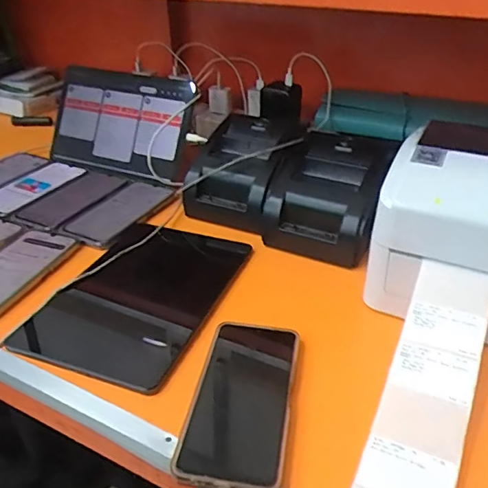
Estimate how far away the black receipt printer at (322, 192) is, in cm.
62.4
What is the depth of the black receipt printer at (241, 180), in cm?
68.8
